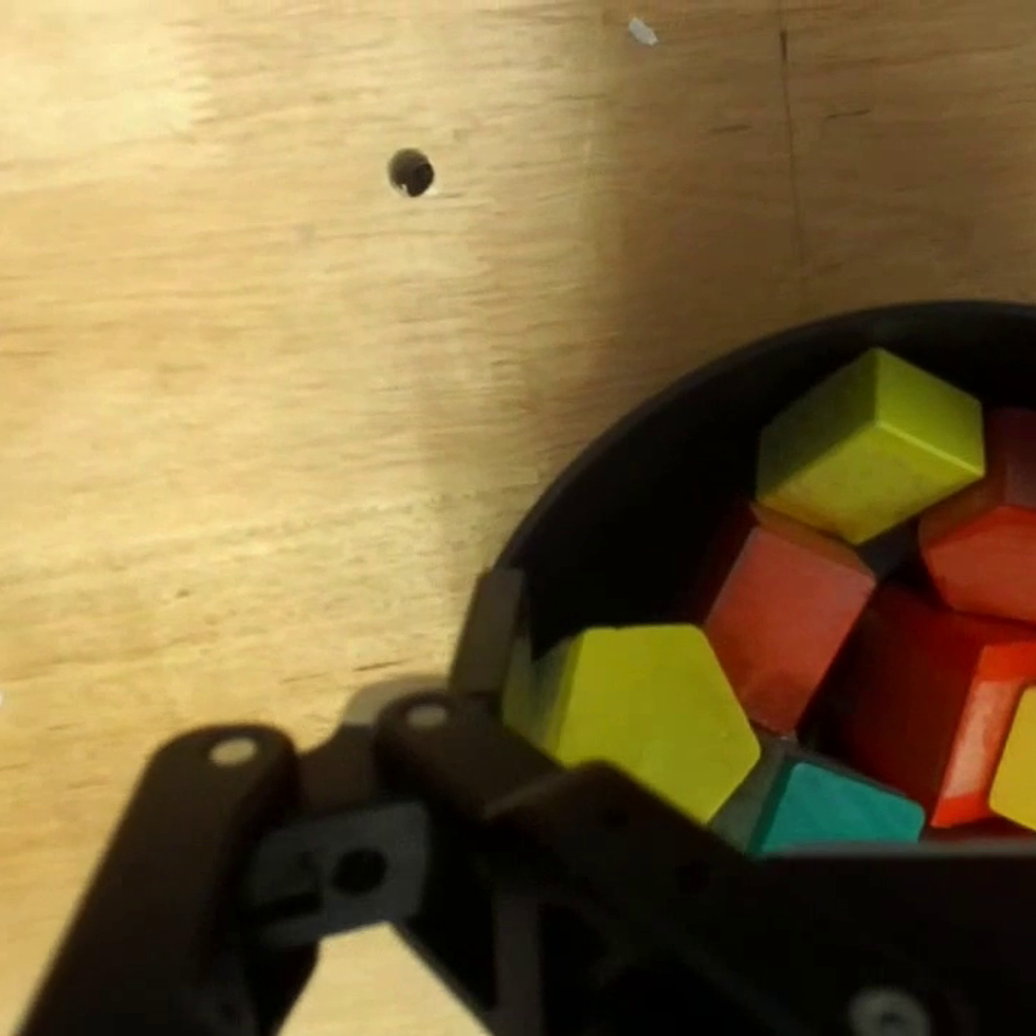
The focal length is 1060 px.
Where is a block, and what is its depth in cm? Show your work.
Pixel: (780, 620)
Opposite edges: (714, 595), (837, 652)
Size in the image = √((837 - 714)² + (652 - 595)²) = 136 px
Actual size ≈ 2.7 cm
Distance from the camera = focal length × actual size / size in the image = 1060 × 2.7 / 136 = 21.0 cm
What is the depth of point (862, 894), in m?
0.09
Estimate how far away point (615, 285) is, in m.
0.23
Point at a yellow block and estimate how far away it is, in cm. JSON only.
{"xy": [651, 712], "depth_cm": 18.1}
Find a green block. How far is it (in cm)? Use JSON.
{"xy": [843, 810], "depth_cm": 19.6}
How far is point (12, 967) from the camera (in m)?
0.27
